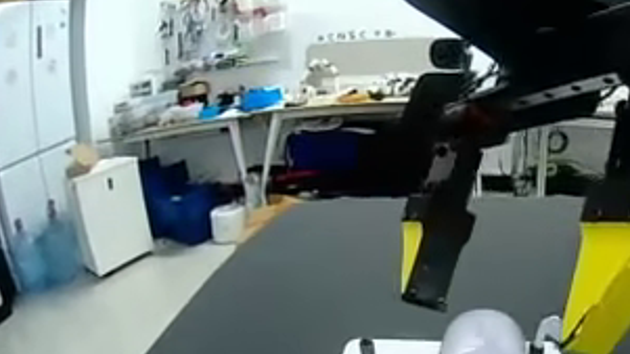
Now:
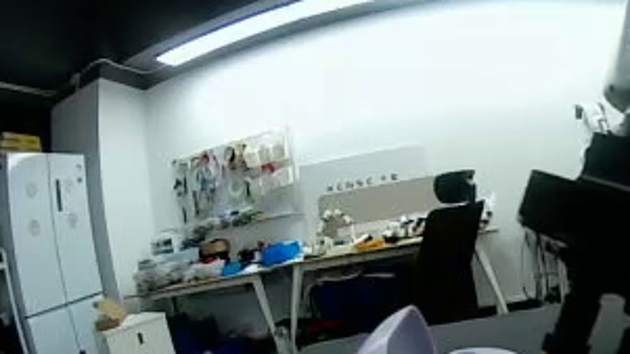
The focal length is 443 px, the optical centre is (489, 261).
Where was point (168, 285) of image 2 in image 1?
[143, 128]
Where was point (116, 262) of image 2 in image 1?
[92, 106]
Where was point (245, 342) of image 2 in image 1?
[215, 187]
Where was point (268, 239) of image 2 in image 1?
[250, 84]
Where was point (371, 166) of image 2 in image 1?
[366, 20]
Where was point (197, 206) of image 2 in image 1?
[181, 47]
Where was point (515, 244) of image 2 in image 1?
hidden
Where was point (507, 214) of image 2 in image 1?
hidden
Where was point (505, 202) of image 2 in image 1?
hidden
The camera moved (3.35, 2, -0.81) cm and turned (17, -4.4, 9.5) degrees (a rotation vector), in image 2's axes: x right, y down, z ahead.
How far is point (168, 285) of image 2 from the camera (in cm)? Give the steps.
Same point in image 1: (143, 128)
Lens distortion: too large to triangulate
Depth ~ 249.5 cm
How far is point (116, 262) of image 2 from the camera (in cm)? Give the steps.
Same point in image 1: (92, 106)
Lens distortion: too large to triangulate
Depth ~ 246.8 cm
